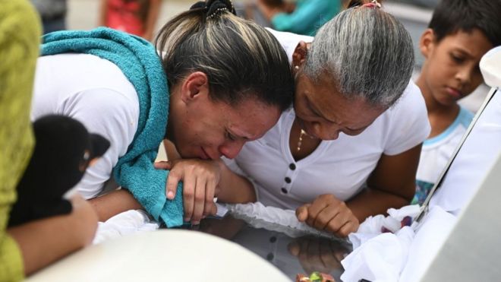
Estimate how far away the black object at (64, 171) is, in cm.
139.5
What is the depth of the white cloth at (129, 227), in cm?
173.9
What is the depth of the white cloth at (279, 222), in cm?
196.7
